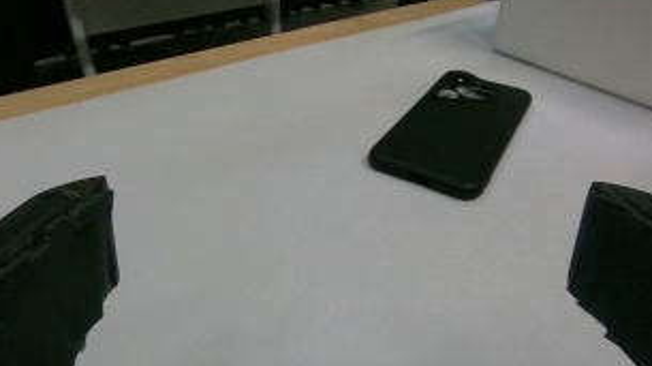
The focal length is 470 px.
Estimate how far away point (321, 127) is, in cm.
35.6
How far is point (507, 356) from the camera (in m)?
0.20
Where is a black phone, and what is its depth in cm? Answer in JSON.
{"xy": [441, 146], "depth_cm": 31.8}
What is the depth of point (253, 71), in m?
0.44
